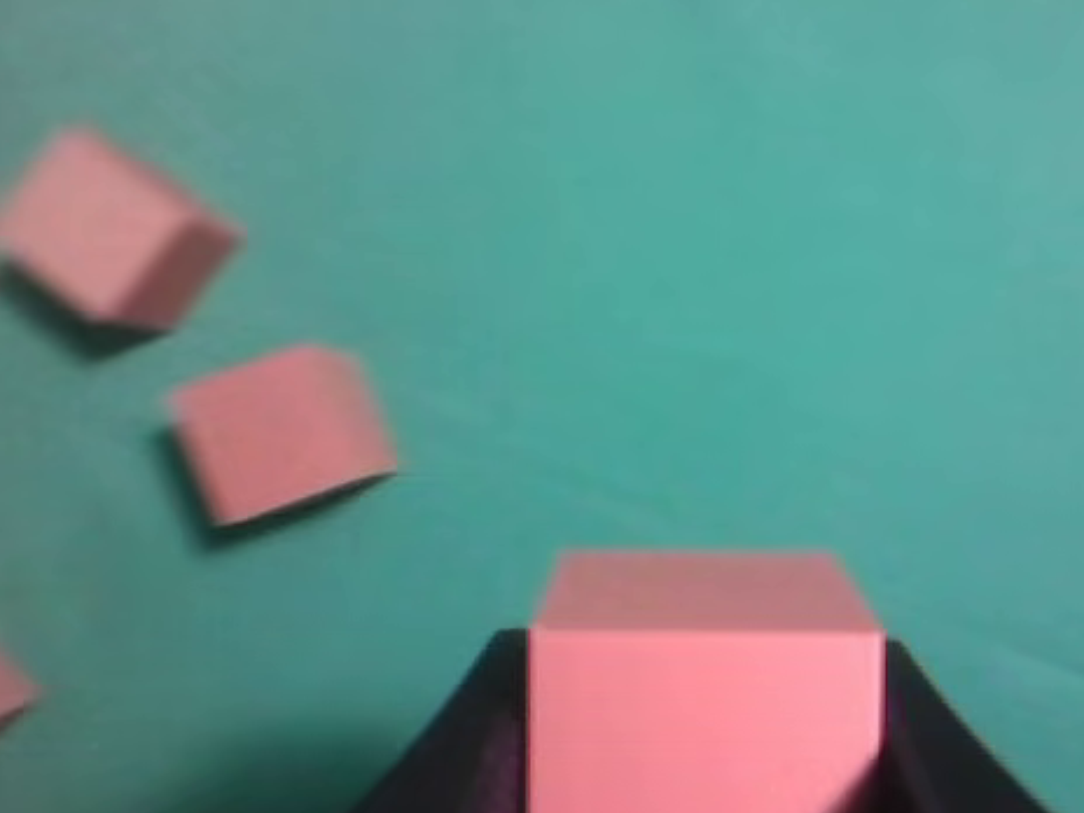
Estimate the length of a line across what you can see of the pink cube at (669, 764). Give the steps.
True size: about 2.9 cm
Edges: (528, 763), (871, 767)
Size in pixels = sqrt((871 - 528)^2 + (767 - 763)^2) = 343 px
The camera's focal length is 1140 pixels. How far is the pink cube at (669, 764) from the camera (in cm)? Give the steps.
Depth = focal length * true size / size in pixels = 1140 * 2.9 / 343 = 9.6 cm
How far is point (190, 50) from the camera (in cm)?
26.9
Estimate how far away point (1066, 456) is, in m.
0.265
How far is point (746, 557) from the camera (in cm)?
12.7
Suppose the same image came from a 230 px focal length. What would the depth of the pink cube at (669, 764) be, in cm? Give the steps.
Depth = focal length * true size / size in pixels = 230 * 2.9 / 343 = 1.9 cm
